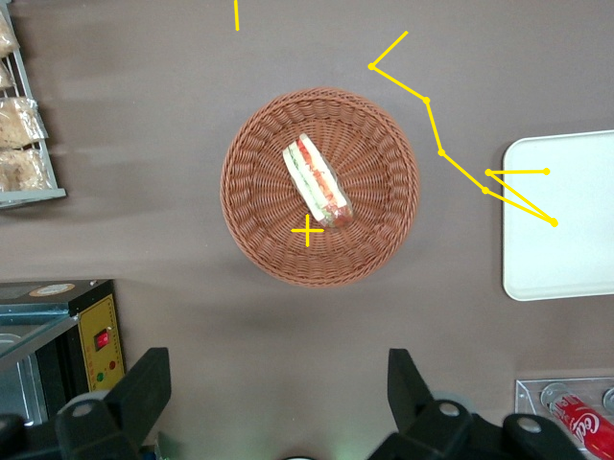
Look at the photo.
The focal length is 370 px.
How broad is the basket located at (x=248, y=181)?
It measures about 11.5 in.
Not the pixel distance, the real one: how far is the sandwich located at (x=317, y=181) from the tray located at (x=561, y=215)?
roughly 16.2 in
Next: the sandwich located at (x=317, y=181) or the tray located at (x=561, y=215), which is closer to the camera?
The closer one is the sandwich.
